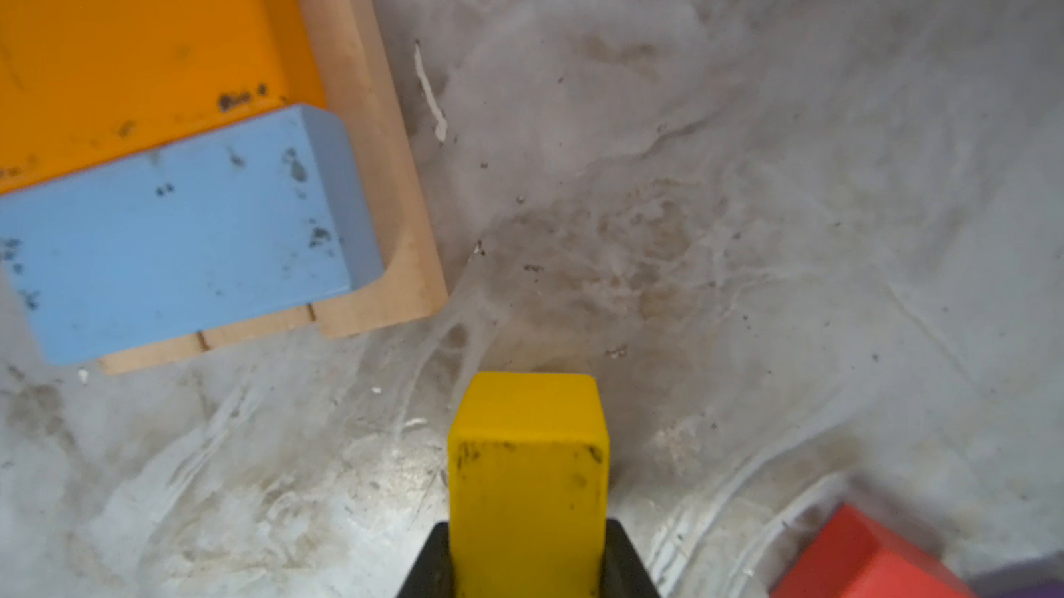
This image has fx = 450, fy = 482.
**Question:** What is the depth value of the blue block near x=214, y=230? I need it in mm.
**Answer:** 74 millimetres

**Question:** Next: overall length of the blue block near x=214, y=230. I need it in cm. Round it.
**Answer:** 6 centimetres

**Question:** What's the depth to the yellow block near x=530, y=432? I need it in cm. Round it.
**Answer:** 8 centimetres

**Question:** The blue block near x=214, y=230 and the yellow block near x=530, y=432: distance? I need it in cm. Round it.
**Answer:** 6 centimetres

